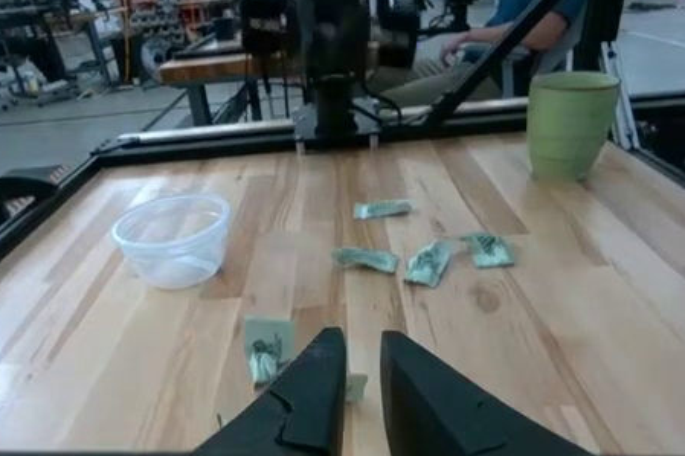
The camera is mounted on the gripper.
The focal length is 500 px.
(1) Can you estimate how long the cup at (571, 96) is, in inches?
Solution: 4.7 inches
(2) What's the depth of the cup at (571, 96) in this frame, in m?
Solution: 0.502 metres
